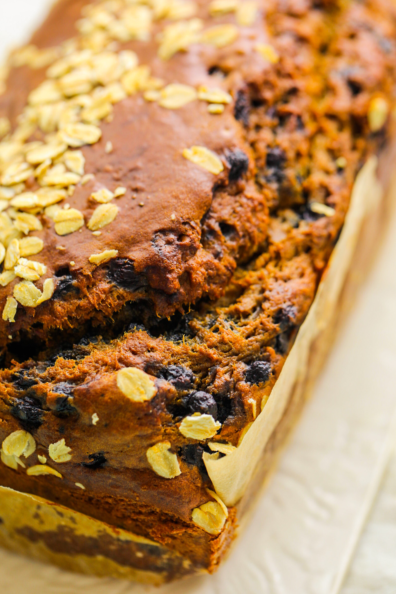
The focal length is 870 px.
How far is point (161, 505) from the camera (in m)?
0.202
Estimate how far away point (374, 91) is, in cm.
25.3
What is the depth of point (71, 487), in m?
0.208
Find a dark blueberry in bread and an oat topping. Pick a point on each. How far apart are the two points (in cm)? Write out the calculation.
Dark blueberry in bread: pixel (125, 274), depth ≈ 20.4 cm
Oat topping: pixel (199, 426), depth ≈ 19.5 cm
Gap across the image ≈ 3.8 cm
Depth gap = 20.4 - 19.5 = 0.9 cm
Distance = √(gap across the image² + depth gap²) = √(3.8² + 0.9²) = 3.9 cm
